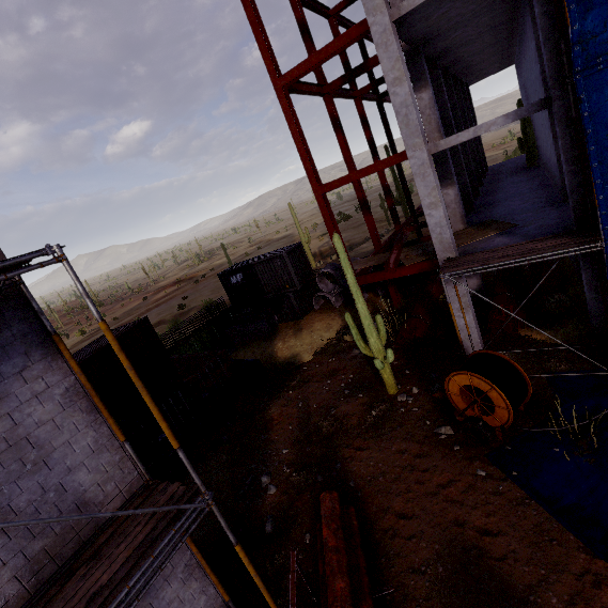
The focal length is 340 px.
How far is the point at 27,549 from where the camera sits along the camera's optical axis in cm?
487

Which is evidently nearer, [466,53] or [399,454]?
[399,454]

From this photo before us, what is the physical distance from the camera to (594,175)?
7.78 meters

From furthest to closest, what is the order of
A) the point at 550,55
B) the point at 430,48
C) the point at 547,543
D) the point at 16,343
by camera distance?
the point at 430,48 → the point at 550,55 → the point at 547,543 → the point at 16,343

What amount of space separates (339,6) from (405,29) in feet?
28.2

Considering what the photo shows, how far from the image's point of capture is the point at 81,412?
562 centimetres

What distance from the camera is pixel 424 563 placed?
725cm

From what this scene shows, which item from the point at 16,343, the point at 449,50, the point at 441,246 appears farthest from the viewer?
the point at 449,50

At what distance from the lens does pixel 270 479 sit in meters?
11.3

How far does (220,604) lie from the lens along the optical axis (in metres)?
7.05

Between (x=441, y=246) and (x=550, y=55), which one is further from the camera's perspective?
(x=441, y=246)

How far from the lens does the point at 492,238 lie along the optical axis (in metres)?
12.6

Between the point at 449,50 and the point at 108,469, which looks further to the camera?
the point at 449,50

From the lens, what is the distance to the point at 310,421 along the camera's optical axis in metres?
13.2

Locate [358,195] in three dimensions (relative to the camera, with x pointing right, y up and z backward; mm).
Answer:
(2722, 5394, -16661)

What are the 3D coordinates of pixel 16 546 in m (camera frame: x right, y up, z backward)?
(-3.85, -3.25, -4.79)

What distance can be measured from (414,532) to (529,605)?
2.38 m

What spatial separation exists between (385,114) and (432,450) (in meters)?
20.6

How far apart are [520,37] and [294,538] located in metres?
24.1

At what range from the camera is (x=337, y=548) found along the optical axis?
7.24m

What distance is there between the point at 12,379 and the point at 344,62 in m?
20.1

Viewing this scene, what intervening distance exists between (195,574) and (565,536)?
721 centimetres

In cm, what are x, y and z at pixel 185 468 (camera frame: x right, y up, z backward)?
(-463, -644, -1375)
